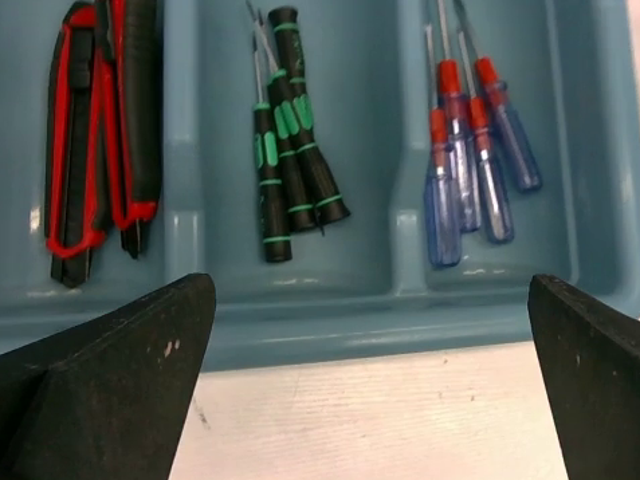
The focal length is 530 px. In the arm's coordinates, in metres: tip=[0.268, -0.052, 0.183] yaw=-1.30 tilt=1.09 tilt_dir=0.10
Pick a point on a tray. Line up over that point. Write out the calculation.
Tray: pixel (361, 327)
Where the gripper would land: (299, 301)
Offset right in the picture ≈ 0.024 m
Offset up in the picture ≈ -0.013 m
Picture right, in the arm's axes = (cos(yaw), sin(yaw)) = (cos(-1.30), sin(-1.30)) = (0.267, -0.964)
Picture up, in the arm's axes = (-sin(yaw), cos(yaw)) = (0.964, 0.267)
Move = offset right · picture right + offset up · picture up = 0.024 · (0.267, -0.964) + (-0.013) · (0.964, 0.267) = (-0.006, -0.027) m
New position = tip + move = (0.268, -0.052) + (-0.006, -0.027) = (0.262, -0.079) m
Distance to move = √((-0.006)² + (-0.027)²) = 0.028 m
Lined up to begin with (within 0.02 m)? 0.028 ≥ 0.02, so no
